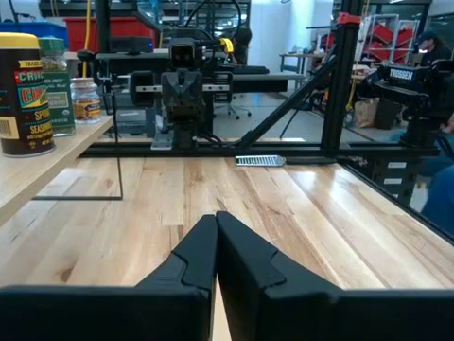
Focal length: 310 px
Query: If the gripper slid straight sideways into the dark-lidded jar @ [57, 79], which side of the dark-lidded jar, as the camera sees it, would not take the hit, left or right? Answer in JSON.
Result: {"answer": "left"}
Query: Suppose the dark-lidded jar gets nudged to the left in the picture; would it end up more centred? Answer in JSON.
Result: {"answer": "no"}
